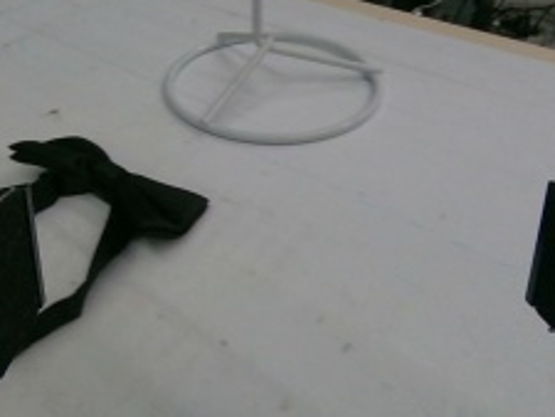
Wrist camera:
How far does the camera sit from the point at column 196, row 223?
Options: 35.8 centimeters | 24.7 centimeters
24.7 centimeters
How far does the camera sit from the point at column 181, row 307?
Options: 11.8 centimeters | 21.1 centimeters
21.1 centimeters
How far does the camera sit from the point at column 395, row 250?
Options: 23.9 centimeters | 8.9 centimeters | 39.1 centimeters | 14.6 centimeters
23.9 centimeters
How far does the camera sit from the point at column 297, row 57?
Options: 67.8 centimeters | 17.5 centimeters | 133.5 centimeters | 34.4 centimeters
34.4 centimeters
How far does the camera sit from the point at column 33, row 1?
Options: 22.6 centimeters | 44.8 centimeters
44.8 centimeters
